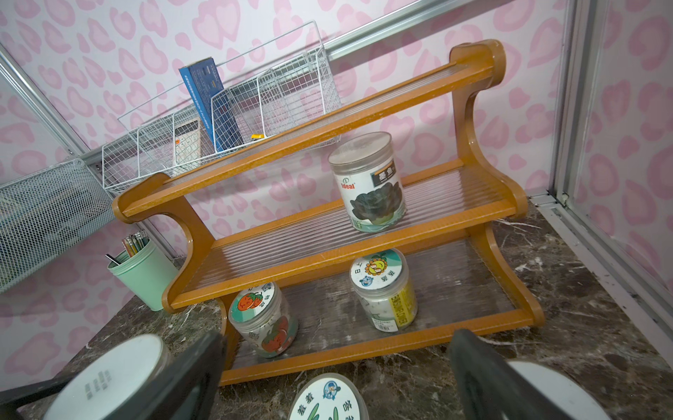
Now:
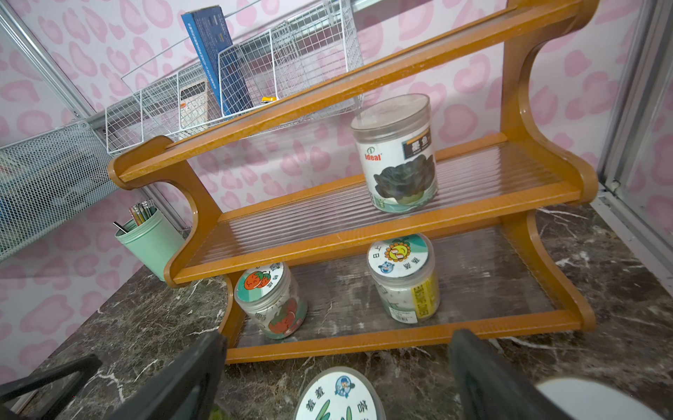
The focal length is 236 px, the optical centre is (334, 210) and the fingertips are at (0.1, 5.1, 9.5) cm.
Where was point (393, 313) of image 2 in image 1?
[376, 323]
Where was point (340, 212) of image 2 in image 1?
[325, 234]
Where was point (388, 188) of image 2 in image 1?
[363, 211]
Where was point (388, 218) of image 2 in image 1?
[366, 237]
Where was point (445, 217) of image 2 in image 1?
[411, 233]
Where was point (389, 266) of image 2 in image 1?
[368, 280]
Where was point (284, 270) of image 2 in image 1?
[275, 290]
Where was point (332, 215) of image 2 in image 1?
[317, 236]
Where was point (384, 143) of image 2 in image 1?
[356, 174]
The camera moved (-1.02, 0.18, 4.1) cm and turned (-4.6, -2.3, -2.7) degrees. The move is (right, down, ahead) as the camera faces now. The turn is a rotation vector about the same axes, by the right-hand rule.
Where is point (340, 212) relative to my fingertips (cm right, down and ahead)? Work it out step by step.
Match in image 1: (325, 234)
Lens distortion: small
With the camera's turn undone = (325, 234) rotated by (4.6, 2.3, 2.7) degrees = (334, 215)
Disparity in x = 334 - 340 = -6 px, too small to triangulate
Depth by eye ≈ 32.2 cm
Right of the camera = (x - centre x) · depth / focal length = (340 - 334) · 32.2 / 236 = 0.8 cm
Down from the camera = (y - centre y) · depth / focal length = (212 - 210) · 32.2 / 236 = 0.3 cm
From the fingertips = (right, down, depth) - fingertips = (0.8, 0.3, 32.2) - (0.1, 5.1, 9.5) = (0.7, -4.8, 22.7) cm
Would closing now pinch that exact spot? no
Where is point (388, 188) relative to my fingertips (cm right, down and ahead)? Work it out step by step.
Match in image 1: (363, 211)
Lens distortion: small
With the camera's turn undone = (363, 211) rotated by (4.6, 2.3, 2.7) degrees = (373, 194)
Disparity in x = 373 - 388 = -15 px
Pixels from centre = 373 - 334 = 39 px
Depth = (focal length · move right - pixels from centre · move ahead) / disparity = (236 · (-1.02) - 39 · 4.1) / (-15) = (-240.72 - 159.9) / (-15) = -400.62 / (-15) = 26.7 cm
Right of the camera ≈ 6.1 cm
Down from the camera ≈ -2.3 cm
From the fingertips = (right, down, depth) - fingertips = (6.1, -2.3, 26.7) - (0.1, 5.1, 9.5) = (6.0, -7.4, 17.2) cm
Would closing now pinch that exact spot? no
